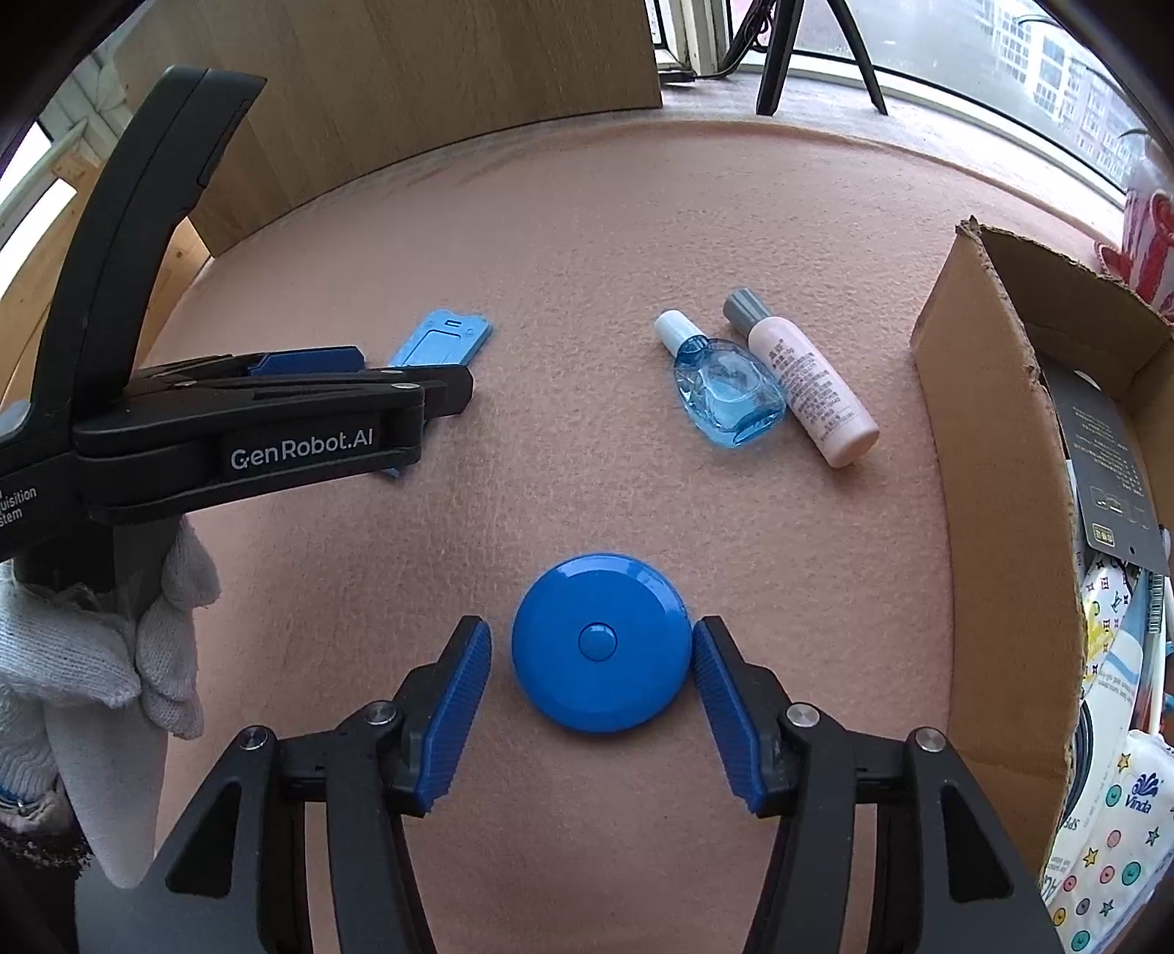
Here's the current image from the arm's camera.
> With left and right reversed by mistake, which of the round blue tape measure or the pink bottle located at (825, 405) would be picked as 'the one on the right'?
The round blue tape measure
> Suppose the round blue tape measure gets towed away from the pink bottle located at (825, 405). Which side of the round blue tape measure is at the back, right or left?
Right
